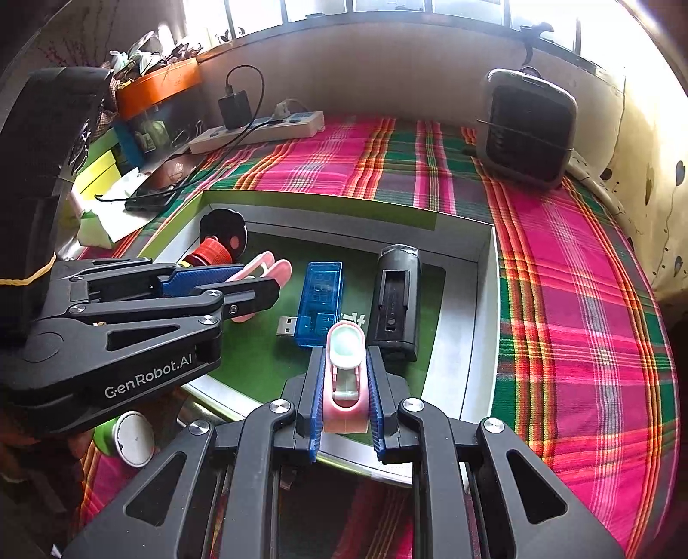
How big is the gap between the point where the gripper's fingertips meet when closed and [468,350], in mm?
69

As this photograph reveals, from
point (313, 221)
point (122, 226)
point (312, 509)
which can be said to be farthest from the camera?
point (122, 226)

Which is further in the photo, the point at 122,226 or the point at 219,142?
the point at 219,142

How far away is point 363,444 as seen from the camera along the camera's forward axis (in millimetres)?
110

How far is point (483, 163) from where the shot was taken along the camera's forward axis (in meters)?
0.264

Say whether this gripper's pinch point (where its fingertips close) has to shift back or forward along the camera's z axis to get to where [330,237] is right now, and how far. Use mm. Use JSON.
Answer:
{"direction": "forward", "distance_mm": 62}

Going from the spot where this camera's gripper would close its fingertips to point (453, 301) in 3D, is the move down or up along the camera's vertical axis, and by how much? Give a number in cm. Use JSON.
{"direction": "up", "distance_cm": 2.9}

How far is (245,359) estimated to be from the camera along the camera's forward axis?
14.3 cm

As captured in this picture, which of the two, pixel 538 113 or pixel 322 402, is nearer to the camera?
pixel 322 402

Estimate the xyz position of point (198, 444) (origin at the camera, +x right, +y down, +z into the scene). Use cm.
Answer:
(-3.9, 4.3, 5.5)

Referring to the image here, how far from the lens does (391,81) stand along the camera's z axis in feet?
1.183

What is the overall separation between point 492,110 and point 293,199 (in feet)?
0.775

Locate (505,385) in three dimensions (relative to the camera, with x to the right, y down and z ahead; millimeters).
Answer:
(90, 53, 118)

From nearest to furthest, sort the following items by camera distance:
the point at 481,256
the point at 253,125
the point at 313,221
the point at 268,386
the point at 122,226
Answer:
the point at 268,386 < the point at 481,256 < the point at 313,221 < the point at 122,226 < the point at 253,125

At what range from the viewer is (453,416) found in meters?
0.112

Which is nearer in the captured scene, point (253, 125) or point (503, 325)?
point (503, 325)

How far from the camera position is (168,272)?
12.8cm

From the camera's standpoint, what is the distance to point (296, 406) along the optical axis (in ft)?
0.256

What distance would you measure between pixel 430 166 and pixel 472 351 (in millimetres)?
218

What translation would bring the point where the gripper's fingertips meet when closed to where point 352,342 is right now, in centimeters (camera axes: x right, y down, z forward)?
(0.3, -1.3, -1.7)

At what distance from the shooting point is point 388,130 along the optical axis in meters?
0.352

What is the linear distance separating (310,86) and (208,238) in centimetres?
43.7

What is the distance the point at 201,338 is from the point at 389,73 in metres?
0.500

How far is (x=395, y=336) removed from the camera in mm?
121

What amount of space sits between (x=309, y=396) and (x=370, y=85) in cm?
50.8

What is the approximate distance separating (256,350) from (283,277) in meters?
0.047

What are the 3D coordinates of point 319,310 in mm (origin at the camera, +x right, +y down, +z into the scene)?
(-12, 12, 143)
